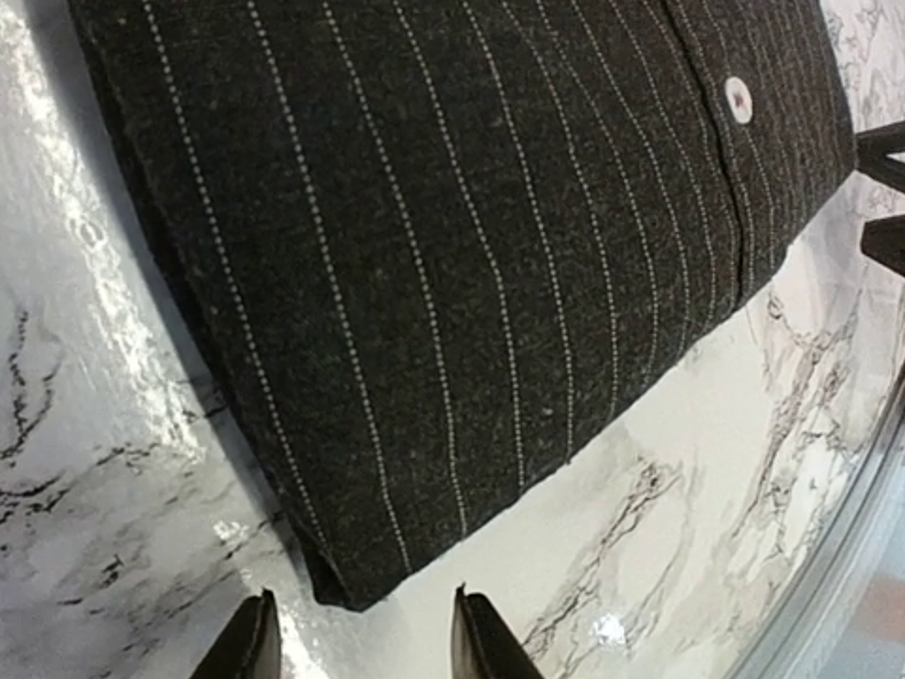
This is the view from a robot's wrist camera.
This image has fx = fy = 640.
What's the approach-axis offset to the white button from the fingertips? Use inches.
Answer: 2.8
To center the white button on the gripper's axis, what sideways and vertical motion is required? Use inches.
Answer: 3.4 right, 3.0 up
What's the remaining forward stroke to the striped cloth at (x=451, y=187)? Use inches.
Answer: 0.8
Say the move that gets the fingers lined up with the striped cloth. Use inches.
Answer: 0.4 right, 2.5 up
